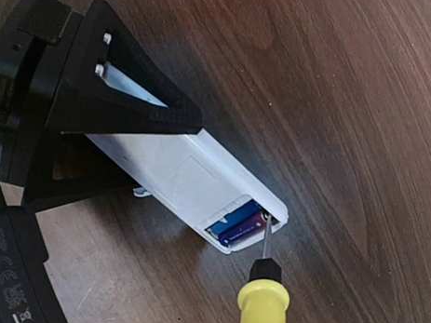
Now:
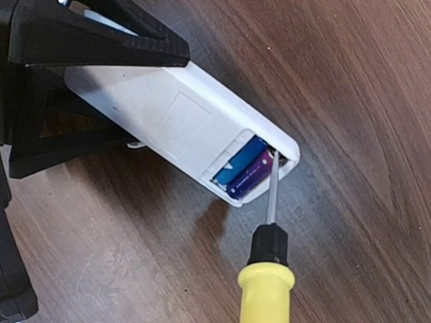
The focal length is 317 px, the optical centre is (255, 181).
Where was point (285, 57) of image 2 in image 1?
[284, 113]
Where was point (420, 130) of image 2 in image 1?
[398, 186]
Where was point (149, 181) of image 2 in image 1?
[152, 220]
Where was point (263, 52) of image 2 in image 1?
[265, 108]
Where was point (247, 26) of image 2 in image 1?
[252, 81]
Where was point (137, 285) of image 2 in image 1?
[134, 312]
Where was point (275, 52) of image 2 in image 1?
[275, 108]
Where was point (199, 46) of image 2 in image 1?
[207, 96]
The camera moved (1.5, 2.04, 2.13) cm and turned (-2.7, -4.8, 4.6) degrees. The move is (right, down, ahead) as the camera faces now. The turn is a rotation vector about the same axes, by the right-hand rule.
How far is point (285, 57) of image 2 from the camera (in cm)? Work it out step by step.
In image 1: (284, 113)
Lens distortion: too large to triangulate
Depth by eye ≈ 19.5 cm
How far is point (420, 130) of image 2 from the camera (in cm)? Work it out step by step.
In image 1: (398, 186)
Lens distortion: too large to triangulate
Depth by eye ≈ 21.4 cm
